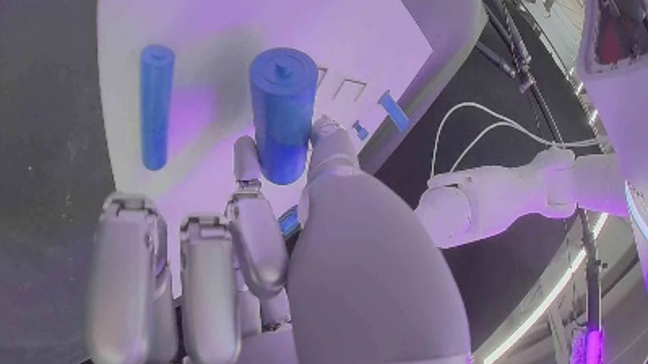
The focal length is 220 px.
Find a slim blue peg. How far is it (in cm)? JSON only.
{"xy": [155, 104], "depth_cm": 7.8}
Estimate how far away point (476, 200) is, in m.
0.328
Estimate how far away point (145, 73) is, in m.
0.068
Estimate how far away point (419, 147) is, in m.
0.708
